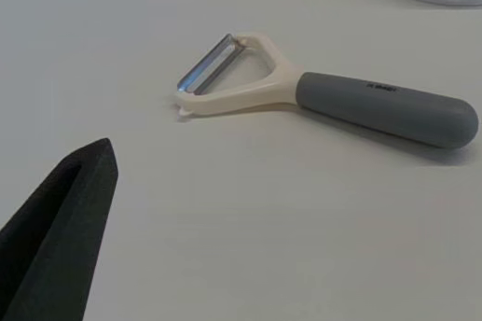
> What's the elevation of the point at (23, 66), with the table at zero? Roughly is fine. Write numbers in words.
Zero inches
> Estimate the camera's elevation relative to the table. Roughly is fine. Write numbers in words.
Seven inches
